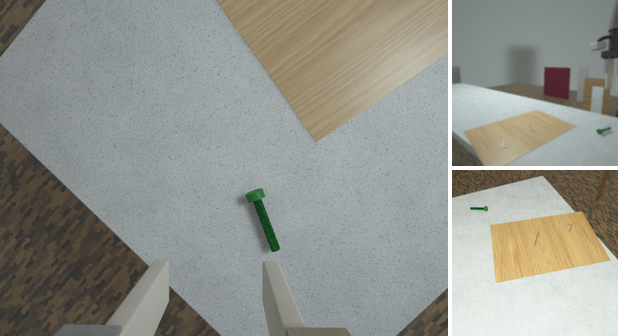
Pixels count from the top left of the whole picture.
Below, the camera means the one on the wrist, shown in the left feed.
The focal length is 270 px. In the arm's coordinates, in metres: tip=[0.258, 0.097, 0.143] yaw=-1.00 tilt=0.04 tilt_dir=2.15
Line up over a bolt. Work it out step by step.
Bolt: pixel (263, 217)
Where the gripper would land: (231, 210)
Error right in the image: about 0.039 m
Error up in the image: about -0.005 m
Image right, in the arm's axes = (cos(yaw), sin(yaw)) = (cos(-1.00), sin(-1.00)) = (0.540, -0.841)
Image up, in the arm's axes = (-sin(yaw), cos(yaw)) = (0.841, 0.540)
Move = error right * image right + error up * image up = 0.039 * (0.540, -0.841) + (-0.005) * (0.841, 0.540) = (0.017, -0.035) m
New position = tip + move = (0.258, 0.097) + (0.017, -0.035) = (0.275, 0.062) m
Distance to move = sqrt(0.017^2 + (-0.035)^2) = 0.039 m
Already lined up (within 0.02 m)? 0.039 >= 0.02, so no
